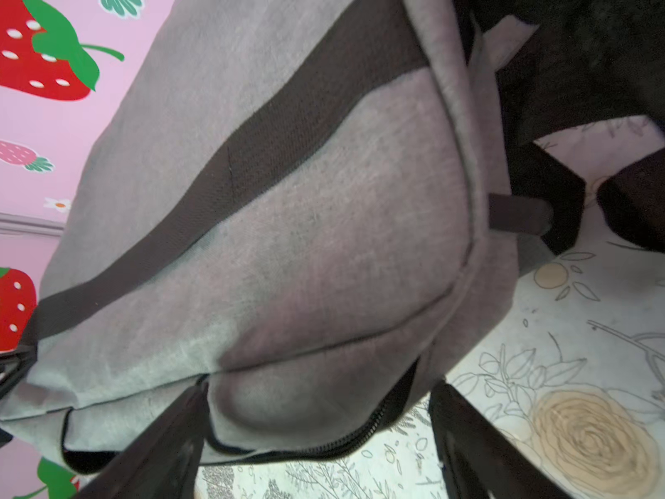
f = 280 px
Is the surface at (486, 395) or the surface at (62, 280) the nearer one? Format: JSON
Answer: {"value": "surface at (486, 395)"}
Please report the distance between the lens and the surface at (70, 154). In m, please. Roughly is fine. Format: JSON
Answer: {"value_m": 0.53}
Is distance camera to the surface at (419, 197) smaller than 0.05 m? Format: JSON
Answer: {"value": false}
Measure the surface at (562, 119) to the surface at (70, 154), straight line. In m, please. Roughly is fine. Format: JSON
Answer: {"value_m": 0.76}
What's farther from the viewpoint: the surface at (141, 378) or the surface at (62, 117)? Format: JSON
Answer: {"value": "surface at (62, 117)"}
